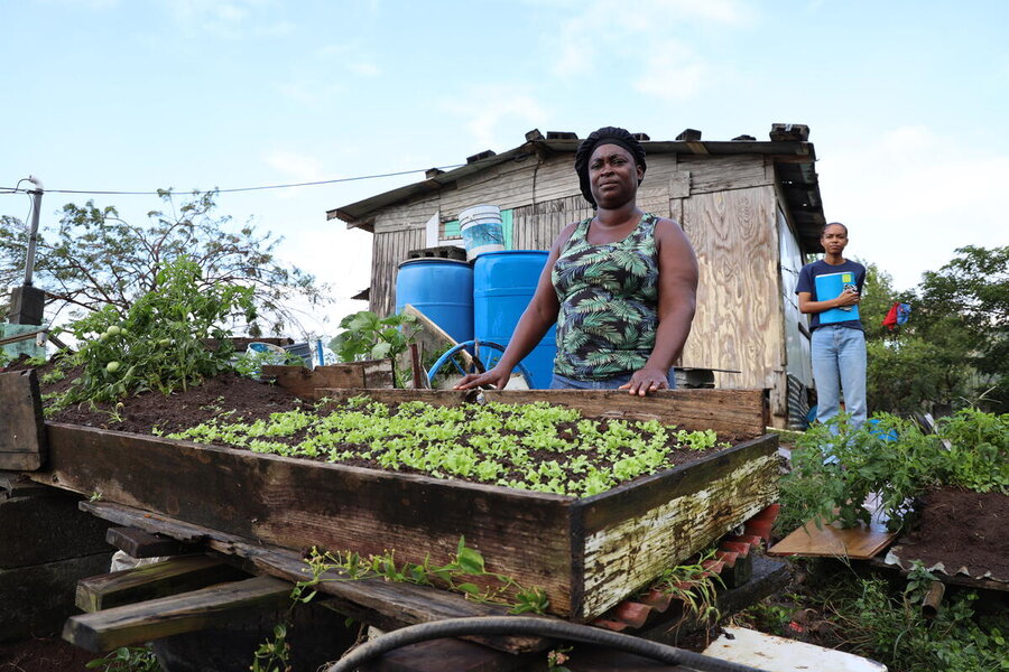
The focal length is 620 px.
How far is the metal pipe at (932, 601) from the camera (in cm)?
243.4
